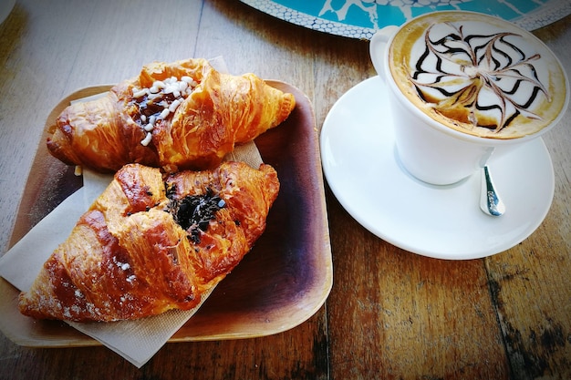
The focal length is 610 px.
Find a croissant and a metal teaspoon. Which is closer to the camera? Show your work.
Croissant: at (154, 242), depth ~ 32.5 cm
Metal teaspoon: at (490, 195), depth ~ 38.0 cm
Depths: 32.5 < 38.0
Closer to the camera: croissant
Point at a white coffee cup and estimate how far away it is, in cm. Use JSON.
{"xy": [472, 89], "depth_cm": 34.7}
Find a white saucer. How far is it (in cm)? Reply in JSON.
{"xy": [420, 200], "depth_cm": 38.7}
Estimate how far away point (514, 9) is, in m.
0.499
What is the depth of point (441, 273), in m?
0.376
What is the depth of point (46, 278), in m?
0.331
